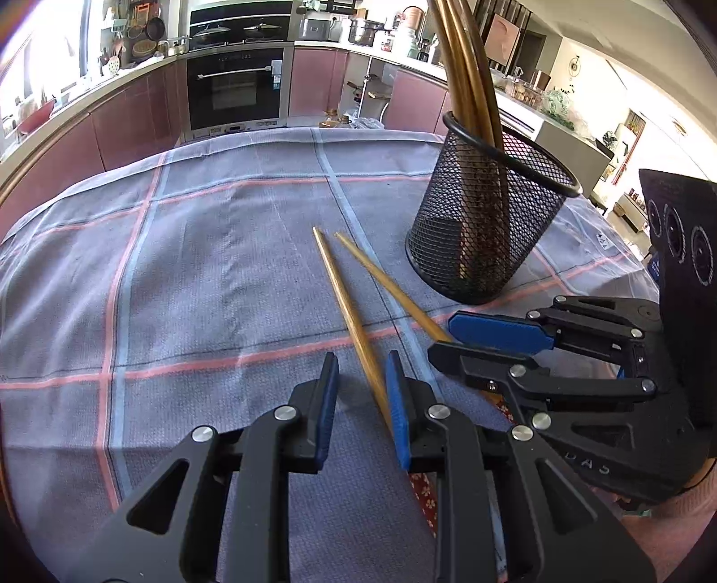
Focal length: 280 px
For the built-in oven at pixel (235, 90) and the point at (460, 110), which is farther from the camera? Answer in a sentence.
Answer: Of the built-in oven at pixel (235, 90) and the point at (460, 110), the camera is farther from the built-in oven at pixel (235, 90).
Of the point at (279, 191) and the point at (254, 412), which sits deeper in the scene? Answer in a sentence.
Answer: From the camera's viewpoint, the farther of the point at (279, 191) and the point at (254, 412) is the point at (279, 191).
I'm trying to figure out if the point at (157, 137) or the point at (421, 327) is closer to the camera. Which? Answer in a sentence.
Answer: In the comparison between the point at (157, 137) and the point at (421, 327), the closer to the camera is the point at (421, 327).
